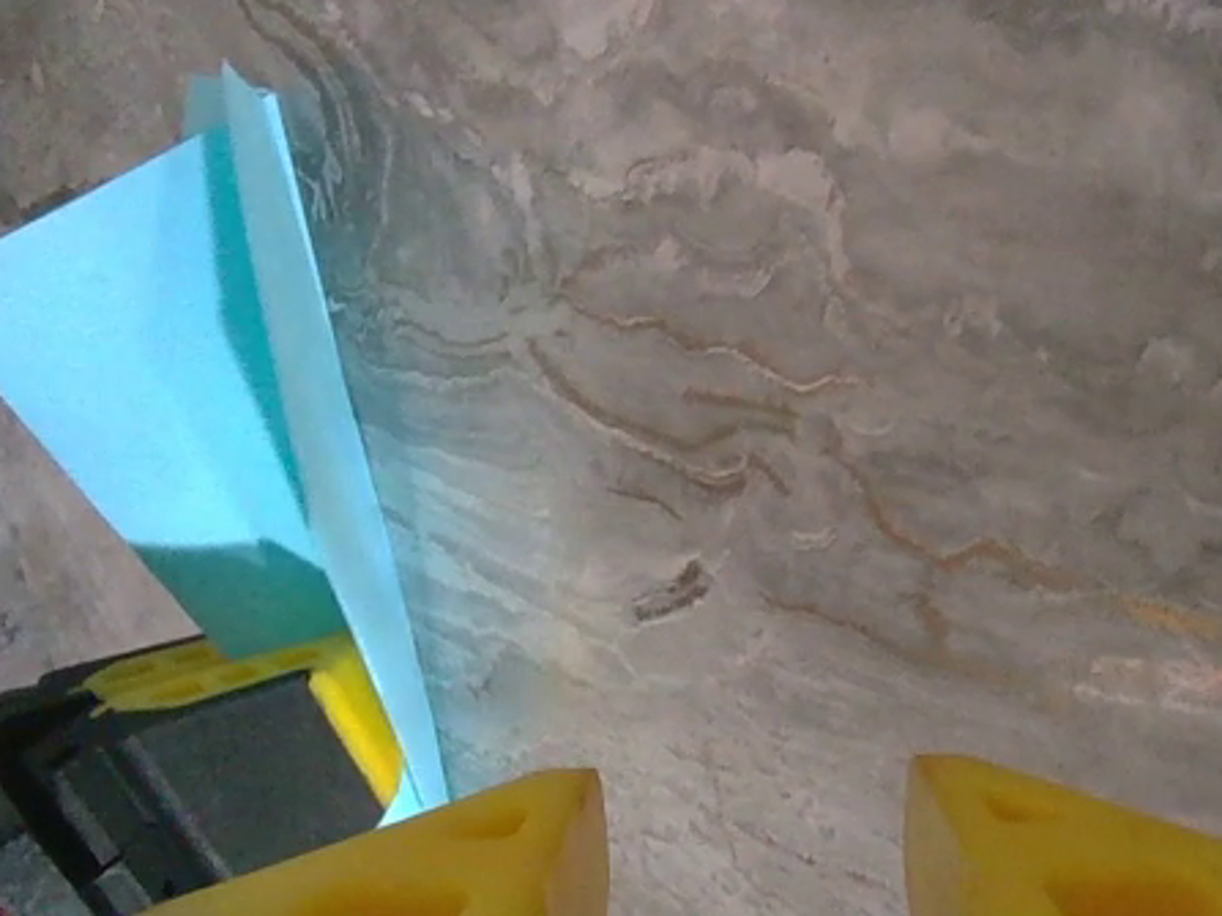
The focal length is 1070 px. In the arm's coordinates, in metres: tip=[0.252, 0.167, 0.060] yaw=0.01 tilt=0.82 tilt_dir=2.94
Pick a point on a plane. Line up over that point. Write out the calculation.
Plane: at (140, 381)
Going straight down, the gripper lands at: (1041, 629)
Gap right in the image ~ -0.164 m
Gap up in the image ~ 0.010 m
Image right, in the arm's axes = (cos(yaw), sin(yaw)) = (cos(0.01), sin(0.01)) = (1.000, 0.010)
Image up, in the arm's axes = (-sin(yaw), cos(yaw)) = (-0.010, 1.000)
Move = gap right * image right + gap up * image up = -0.164 * (1.000, 0.010) + 0.010 * (-0.010, 1.000) = (-0.164, 0.008) m
Target = tip + move = (0.252, 0.167) + (-0.164, 0.008) = (0.088, 0.175) m
Distance to move = sqrt((-0.164)**2 + 0.008**2) = 0.164 m
Lined up before moving (within 0.02 m)? 0.164 >= 0.02, so no
